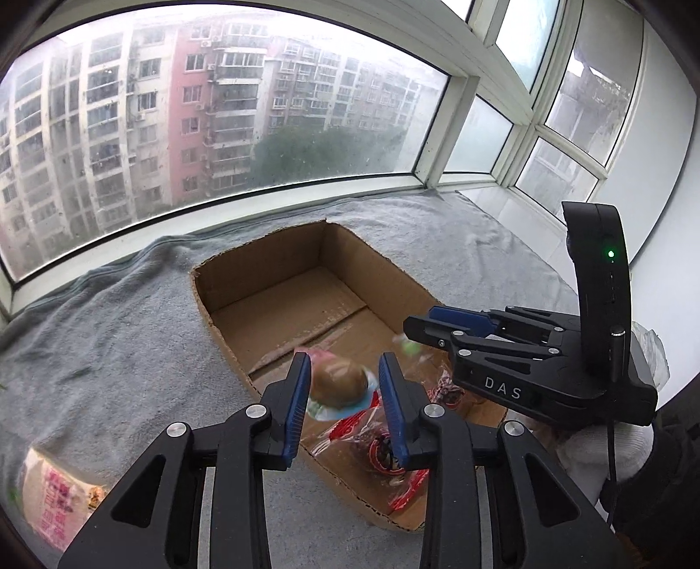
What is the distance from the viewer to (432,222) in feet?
1.622

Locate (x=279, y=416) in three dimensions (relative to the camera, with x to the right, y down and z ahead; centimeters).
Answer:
(-2.1, 3.9, 7.6)

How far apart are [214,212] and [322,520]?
36.5 cm

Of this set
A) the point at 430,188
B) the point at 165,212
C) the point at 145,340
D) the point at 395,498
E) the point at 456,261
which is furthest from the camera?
the point at 430,188

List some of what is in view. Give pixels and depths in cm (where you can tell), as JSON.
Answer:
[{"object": "open cardboard box", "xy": [280, 280], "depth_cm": 28.5}, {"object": "pink bread packet", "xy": [53, 504]}]

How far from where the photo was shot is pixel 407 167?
592 mm

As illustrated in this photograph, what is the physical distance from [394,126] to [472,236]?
0.276 m

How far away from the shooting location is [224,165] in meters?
0.309

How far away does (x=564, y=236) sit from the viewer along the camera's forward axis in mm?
851

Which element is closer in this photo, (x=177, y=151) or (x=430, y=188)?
(x=177, y=151)

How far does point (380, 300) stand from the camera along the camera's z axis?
28.0 cm

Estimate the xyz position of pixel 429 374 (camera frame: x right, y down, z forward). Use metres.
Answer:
(0.080, 0.080, 0.239)

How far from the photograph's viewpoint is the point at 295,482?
158 mm

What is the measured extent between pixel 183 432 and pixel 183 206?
33.4cm

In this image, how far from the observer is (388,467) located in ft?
0.504

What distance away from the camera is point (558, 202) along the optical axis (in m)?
0.899

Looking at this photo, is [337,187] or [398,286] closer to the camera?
[398,286]

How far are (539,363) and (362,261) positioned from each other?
208 millimetres
